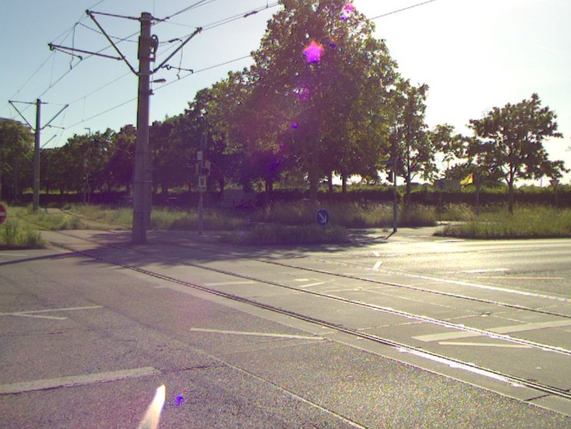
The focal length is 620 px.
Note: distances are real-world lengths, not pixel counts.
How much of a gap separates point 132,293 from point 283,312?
2.53 meters

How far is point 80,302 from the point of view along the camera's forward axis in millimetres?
8333

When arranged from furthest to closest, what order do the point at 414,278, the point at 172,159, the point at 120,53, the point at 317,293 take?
the point at 172,159 → the point at 120,53 → the point at 414,278 → the point at 317,293

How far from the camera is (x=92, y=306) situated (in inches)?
319

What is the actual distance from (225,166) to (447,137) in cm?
2037

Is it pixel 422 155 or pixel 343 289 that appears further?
pixel 422 155

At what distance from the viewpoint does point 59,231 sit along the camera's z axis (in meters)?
21.3

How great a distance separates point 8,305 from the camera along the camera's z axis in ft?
26.3

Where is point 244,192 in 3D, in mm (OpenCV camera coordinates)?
(-4531, -2372, 67377)

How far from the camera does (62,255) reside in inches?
540

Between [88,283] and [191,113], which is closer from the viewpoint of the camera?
[88,283]

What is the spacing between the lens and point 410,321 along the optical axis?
25.4 feet

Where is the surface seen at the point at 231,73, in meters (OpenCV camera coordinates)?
(-2.93, -7.30, 33.12)

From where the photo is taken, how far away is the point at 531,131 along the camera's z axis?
154 feet

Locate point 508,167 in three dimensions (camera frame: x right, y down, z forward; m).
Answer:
(17.31, -3.51, 49.42)

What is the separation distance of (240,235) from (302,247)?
265cm

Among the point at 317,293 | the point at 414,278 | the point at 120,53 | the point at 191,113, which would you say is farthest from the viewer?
the point at 191,113

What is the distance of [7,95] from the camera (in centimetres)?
3750

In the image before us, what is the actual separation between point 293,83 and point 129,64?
15.6 m

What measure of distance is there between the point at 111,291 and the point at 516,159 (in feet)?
152

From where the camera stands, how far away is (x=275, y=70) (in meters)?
32.6

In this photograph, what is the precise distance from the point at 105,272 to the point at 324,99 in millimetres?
22561

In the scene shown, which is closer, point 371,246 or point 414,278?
point 414,278
